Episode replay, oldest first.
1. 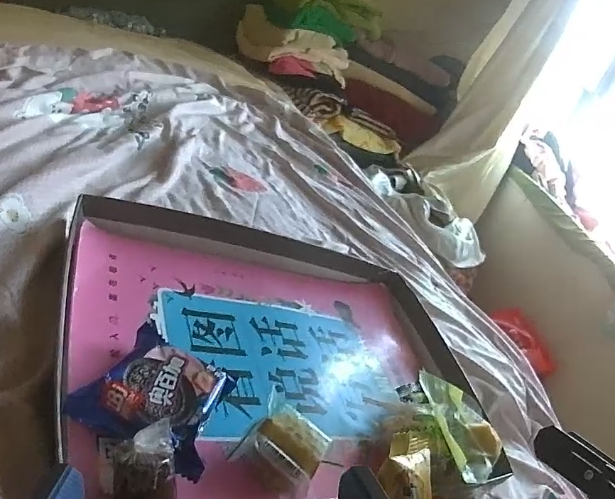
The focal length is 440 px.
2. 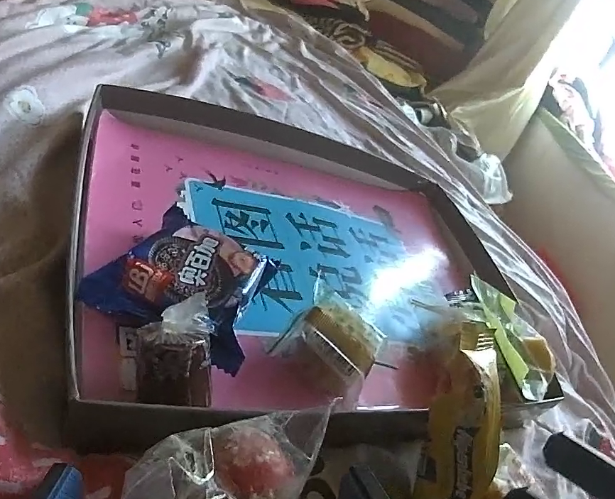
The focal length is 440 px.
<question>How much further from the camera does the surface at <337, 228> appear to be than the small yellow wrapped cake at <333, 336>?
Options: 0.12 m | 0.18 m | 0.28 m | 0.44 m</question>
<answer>0.12 m</answer>
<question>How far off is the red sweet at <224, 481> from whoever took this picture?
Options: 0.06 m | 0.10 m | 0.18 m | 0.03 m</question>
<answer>0.10 m</answer>
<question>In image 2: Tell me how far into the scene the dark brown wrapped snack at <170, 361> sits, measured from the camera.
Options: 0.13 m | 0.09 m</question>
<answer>0.13 m</answer>
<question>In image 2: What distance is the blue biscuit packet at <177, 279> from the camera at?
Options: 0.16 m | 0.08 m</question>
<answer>0.16 m</answer>
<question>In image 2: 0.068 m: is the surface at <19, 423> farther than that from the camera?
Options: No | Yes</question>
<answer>Yes</answer>
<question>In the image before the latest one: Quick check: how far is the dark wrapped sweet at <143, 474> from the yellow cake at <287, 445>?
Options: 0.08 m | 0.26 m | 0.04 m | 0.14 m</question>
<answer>0.08 m</answer>
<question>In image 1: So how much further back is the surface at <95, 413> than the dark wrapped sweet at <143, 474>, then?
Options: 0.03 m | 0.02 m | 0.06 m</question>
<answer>0.03 m</answer>
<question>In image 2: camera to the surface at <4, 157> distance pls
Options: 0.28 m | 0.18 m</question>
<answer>0.18 m</answer>
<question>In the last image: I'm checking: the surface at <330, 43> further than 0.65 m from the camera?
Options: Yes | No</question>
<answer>Yes</answer>
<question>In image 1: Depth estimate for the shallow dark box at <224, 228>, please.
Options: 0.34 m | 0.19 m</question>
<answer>0.34 m</answer>
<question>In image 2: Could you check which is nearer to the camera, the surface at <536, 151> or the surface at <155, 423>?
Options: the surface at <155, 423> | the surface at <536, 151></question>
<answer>the surface at <155, 423></answer>
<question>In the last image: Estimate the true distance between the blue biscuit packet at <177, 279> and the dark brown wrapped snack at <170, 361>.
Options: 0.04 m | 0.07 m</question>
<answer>0.04 m</answer>
